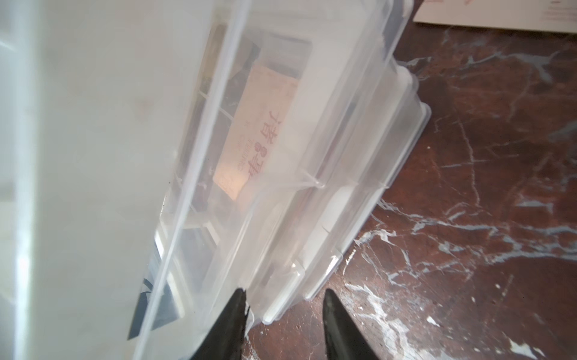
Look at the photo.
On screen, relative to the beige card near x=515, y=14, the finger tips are lower.
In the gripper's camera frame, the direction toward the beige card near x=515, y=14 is up.
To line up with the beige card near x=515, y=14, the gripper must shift right.
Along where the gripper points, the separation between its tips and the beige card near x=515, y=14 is 12 centimetres.
